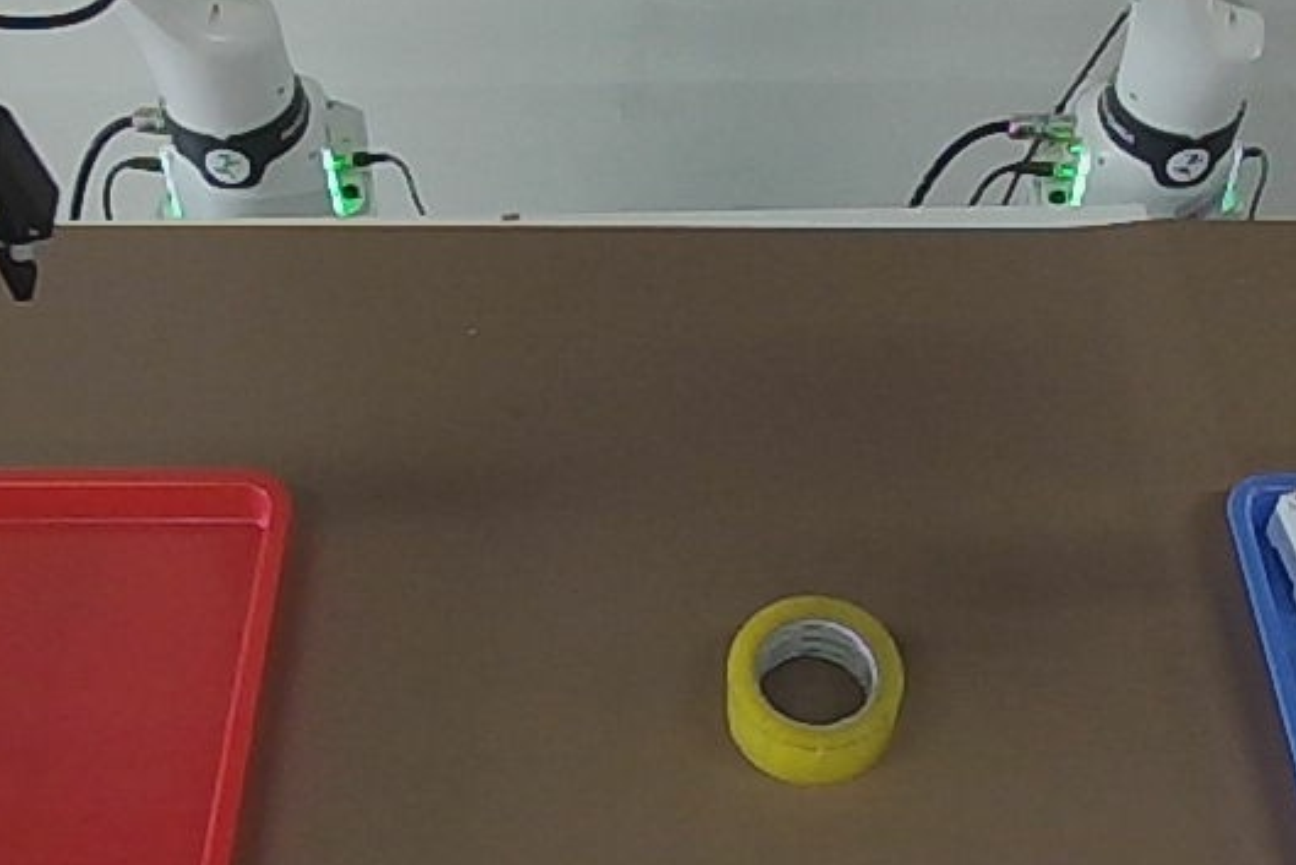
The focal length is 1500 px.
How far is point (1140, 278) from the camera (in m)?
1.216
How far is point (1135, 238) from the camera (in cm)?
124.4
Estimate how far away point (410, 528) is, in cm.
106.6
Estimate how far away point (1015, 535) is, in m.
1.071
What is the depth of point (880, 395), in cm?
114.4
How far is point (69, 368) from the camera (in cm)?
114.5
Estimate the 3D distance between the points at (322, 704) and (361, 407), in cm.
25.2
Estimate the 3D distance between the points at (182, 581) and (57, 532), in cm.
10.2
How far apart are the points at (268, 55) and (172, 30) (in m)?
0.086
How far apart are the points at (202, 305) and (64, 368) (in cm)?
11.3
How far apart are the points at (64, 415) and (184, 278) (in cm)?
15.7
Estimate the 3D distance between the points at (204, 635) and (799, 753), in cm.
40.6
